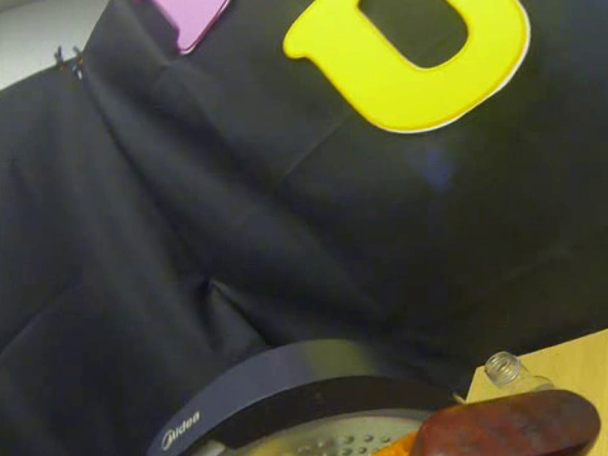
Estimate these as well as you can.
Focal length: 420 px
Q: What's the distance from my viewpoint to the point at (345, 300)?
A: Around 82.4 centimetres.
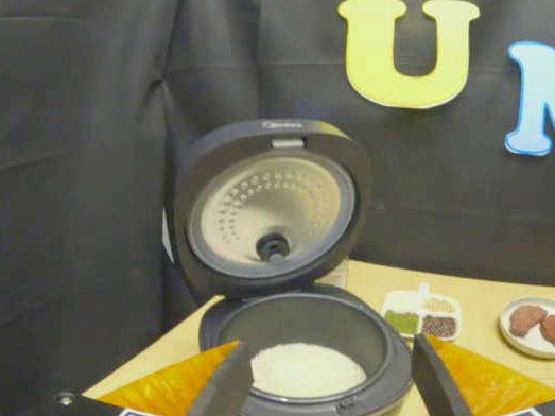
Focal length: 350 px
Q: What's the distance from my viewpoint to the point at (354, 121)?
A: Around 77.9 centimetres.
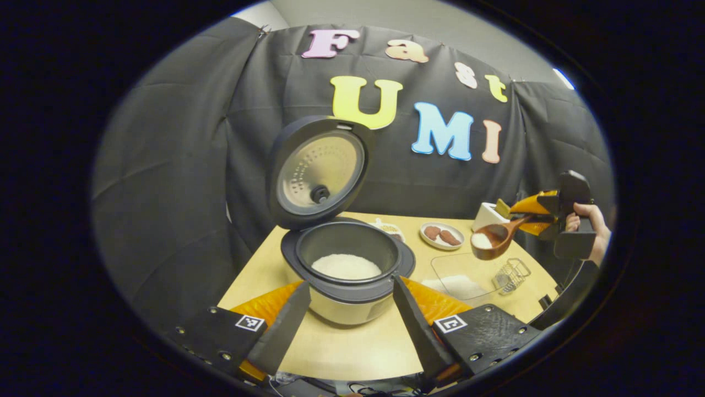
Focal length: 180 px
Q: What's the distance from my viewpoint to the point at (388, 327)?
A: Around 29.1 centimetres.
